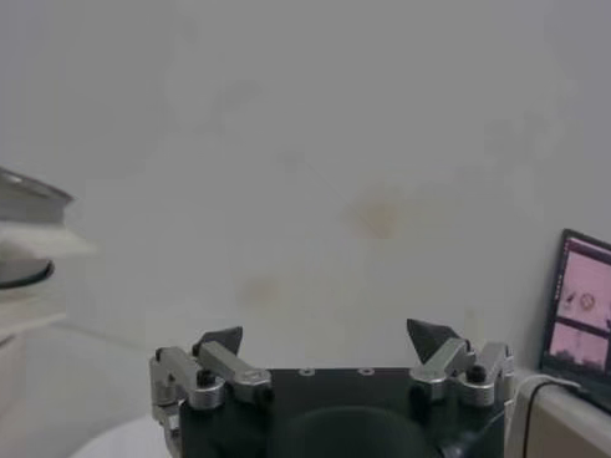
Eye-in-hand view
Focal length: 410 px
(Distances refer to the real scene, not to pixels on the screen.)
dist point column 233, row 40 to point column 188, row 255: 359 mm
point column 363, row 186 → point column 402, row 167 length: 76 mm
point column 149, row 401 distance from lens: 504 mm
distance from camera to point column 363, row 186: 698 mm
